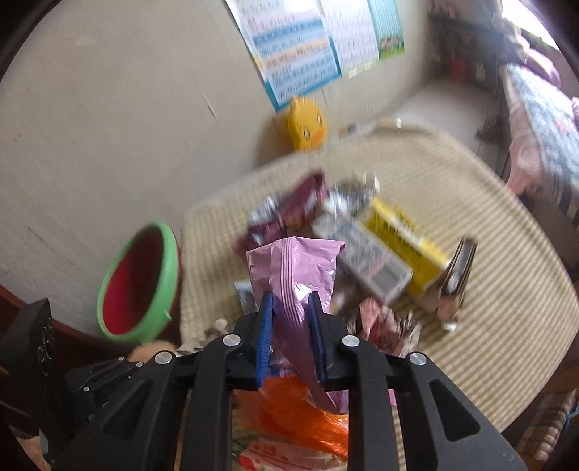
nearer the camera? the pink wrapper near [300, 268] or pixel [363, 344] Answer: pixel [363, 344]
Work out which of pixel [382, 88] and pixel [395, 141] is closer to the camera. Answer: pixel [395, 141]
Checking: how far is pixel [226, 375] from the pink wrapper near [300, 268]? Use centimetres. No need to be exact. Leave out the unit. Answer: 8
Report the depth value at pixel [122, 336]. Use centimetres. No need to be exact. Leave out the unit. Answer: 25
Work out how far pixel [122, 336] is from pixel [354, 94]. Use centimetres. No need to be exact. Leave out the unit. Answer: 117
I need the actual distance from pixel [363, 344] to pixel [112, 161], not the on-screen one. Use centimetres. No need to be exact. Leave out the unit. Answer: 61
Not the pixel distance, the real one: how far is pixel [395, 141] from pixel [382, 88]? Use centimetres. No need to be exact. Leave out the unit. Answer: 98
Can you tell me whether pixel [112, 161] or pixel [354, 94] is closer to the camera? Answer: pixel [112, 161]
